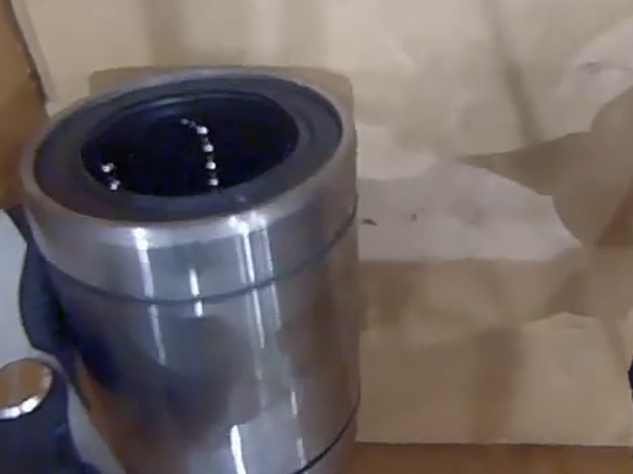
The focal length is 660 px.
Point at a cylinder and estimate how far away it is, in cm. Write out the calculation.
Position in the image: (197, 324)
Edge pixels: (61, 302), (357, 294)
Size in pixels = sqrt((357 - 61)^2 + (302 - 294)^2) = 296 px
Physical size: about 4.3 cm
Depth = focal length * physical size / size in pixels = 660 * 4.3 / 296 = 9.6 cm
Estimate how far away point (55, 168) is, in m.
0.090
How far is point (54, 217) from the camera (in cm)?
8.3
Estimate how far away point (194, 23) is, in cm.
11.9
